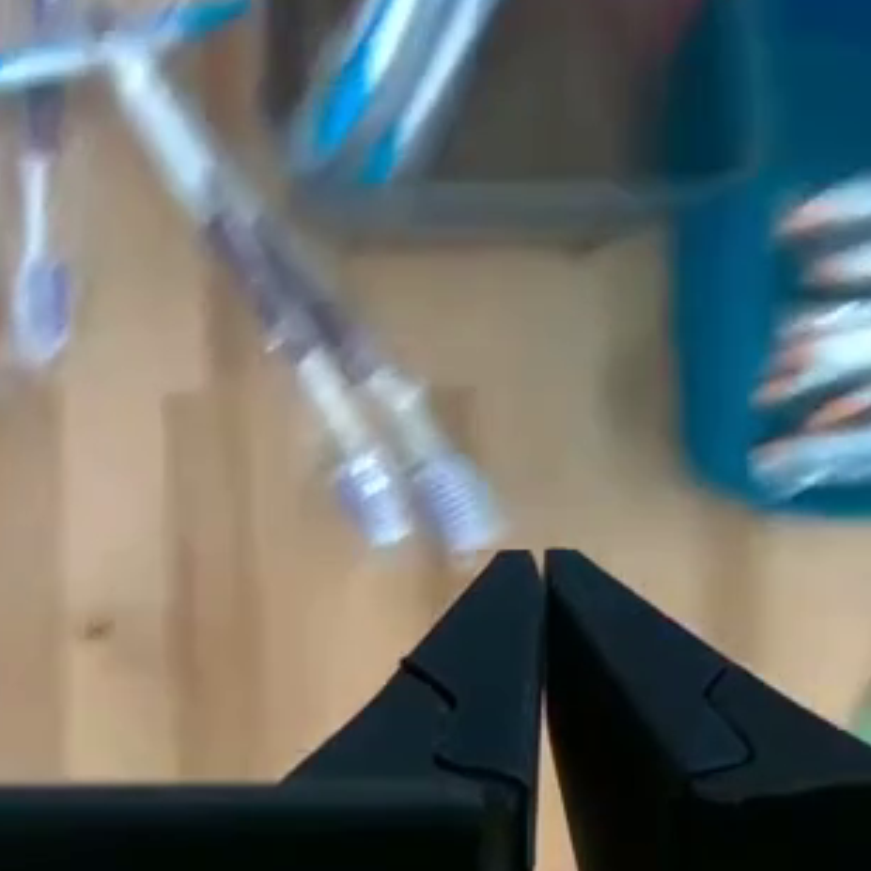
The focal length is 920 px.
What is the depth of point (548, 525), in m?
0.310
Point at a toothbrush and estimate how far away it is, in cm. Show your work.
Location: (204, 181)
Opposite edges: (132, 51), (402, 536)
Apparent size = sqrt((402 - 132)^2 + (536 - 51)^2) = 555 px
Actual size ≈ 16.9 cm
Distance from the camera = focal length * actual size / apparent size = 920 * 16.9 / 555 = 28.0 cm
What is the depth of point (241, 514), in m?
0.291
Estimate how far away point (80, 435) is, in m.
0.283
